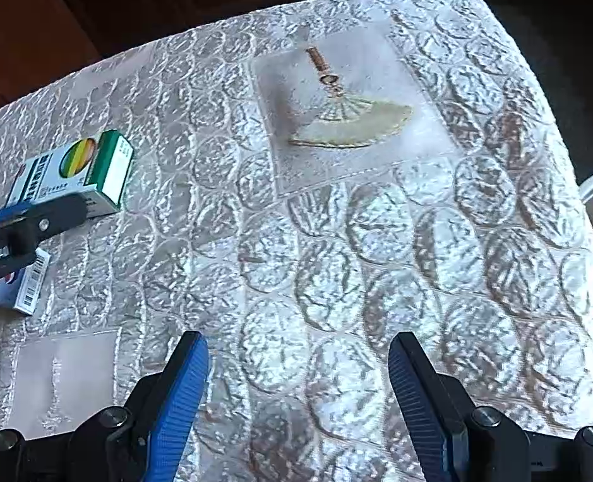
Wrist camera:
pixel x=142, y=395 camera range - 9 centimeters.
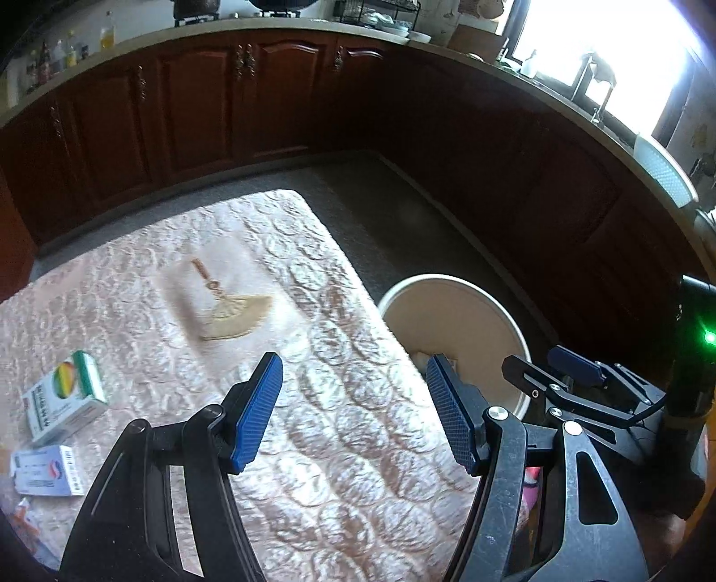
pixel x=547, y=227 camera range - 86 centimeters.
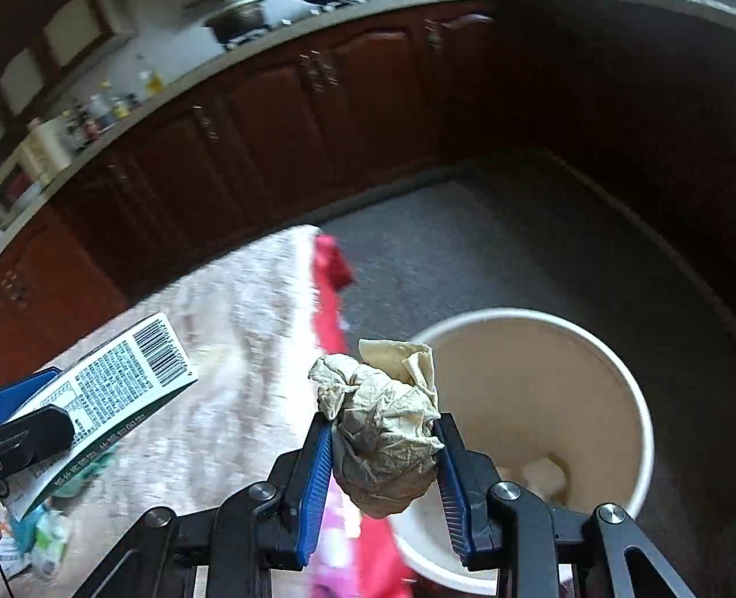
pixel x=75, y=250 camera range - 111 centimeters.
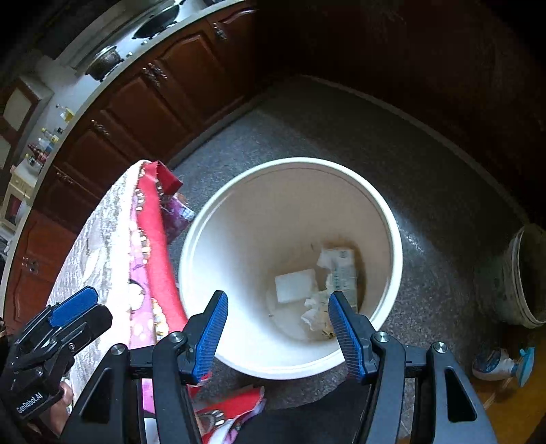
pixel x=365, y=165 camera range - 75 centimeters.
